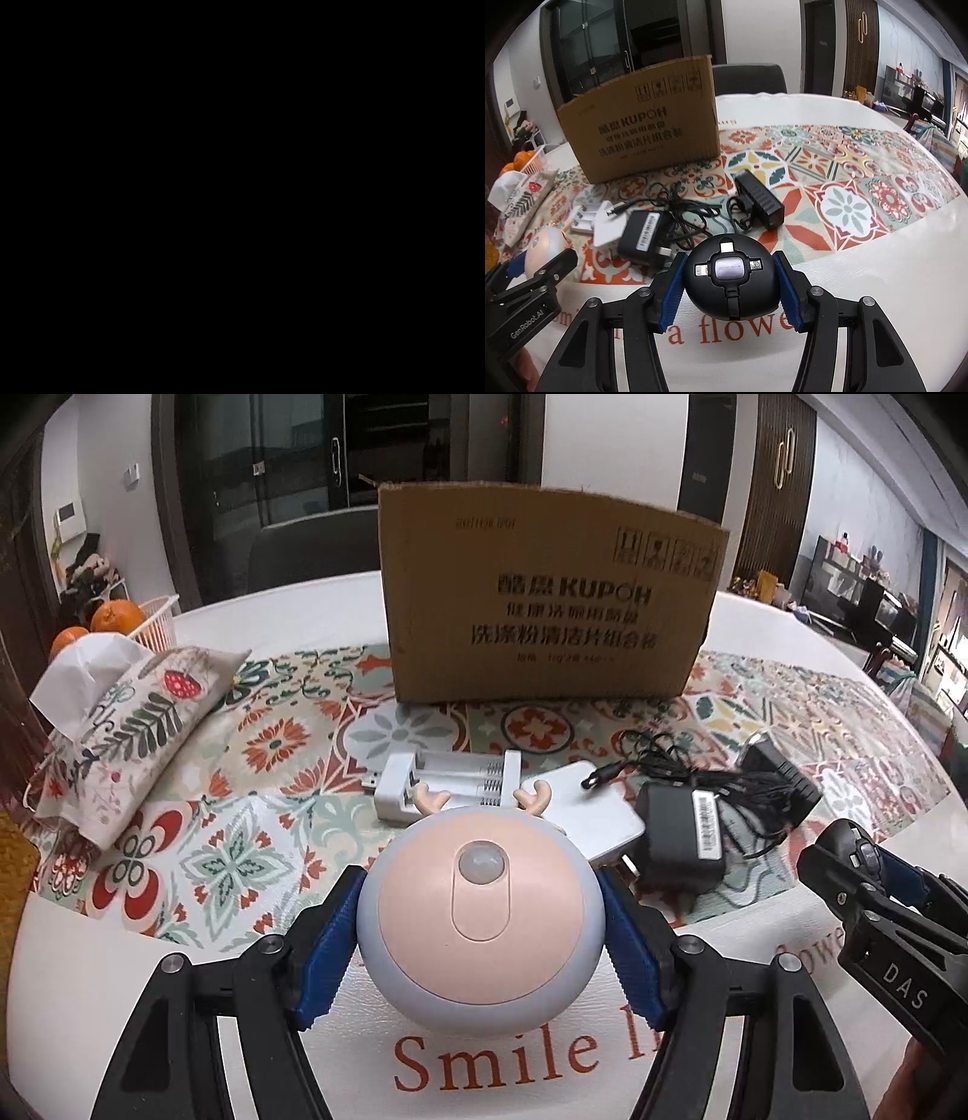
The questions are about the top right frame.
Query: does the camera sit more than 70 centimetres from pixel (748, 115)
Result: no
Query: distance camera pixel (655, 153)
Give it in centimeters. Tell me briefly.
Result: 24.1 centimetres.
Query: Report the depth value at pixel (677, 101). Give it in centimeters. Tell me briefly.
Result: 19.3 centimetres or so.
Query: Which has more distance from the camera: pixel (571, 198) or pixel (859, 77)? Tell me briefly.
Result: Pixel (859, 77) lies farther out.
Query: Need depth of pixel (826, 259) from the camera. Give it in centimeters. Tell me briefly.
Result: 15.1 centimetres or so.
